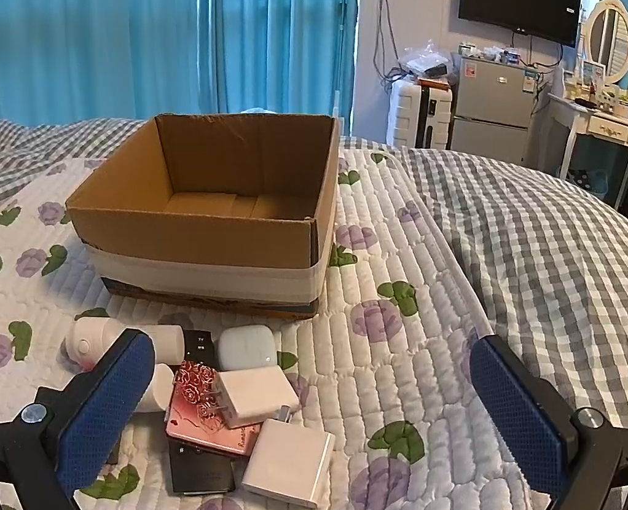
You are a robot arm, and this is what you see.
Can you measure the spot at pixel (266, 86) to the spot at pixel (435, 191)?
[A] 690.2 cm
[B] 366.1 cm
[C] 194.2 cm
-> [C]
quick q: the spot at pixel (517, 292) under 20 cm from the cam?
[A] No
[B] Yes
-> [A]
How far back from the lens is the spot at pixel (266, 86)?
[A] 332.8 cm
[B] 212.7 cm
-> [B]
Could you figure out which of the spot at pixel (407, 13) and the spot at pixel (435, 191) is farther away?
[A] the spot at pixel (435, 191)
[B] the spot at pixel (407, 13)
-> [B]
Tell me the distance between the camera and the spot at pixel (182, 142).
[A] 24.5 cm
[B] 40.9 cm
[C] 8.8 cm
[D] 14.7 cm
-> [B]
How far does the camera sit from the spot at pixel (358, 418)?
[A] 5.1 cm
[B] 24.4 cm
[C] 11.2 cm
[D] 53.4 cm
-> [B]
What depth would a depth sensor at the camera report for the spot at pixel (53, 380)?
[A] 25.2 cm
[B] 16.7 cm
-> [A]
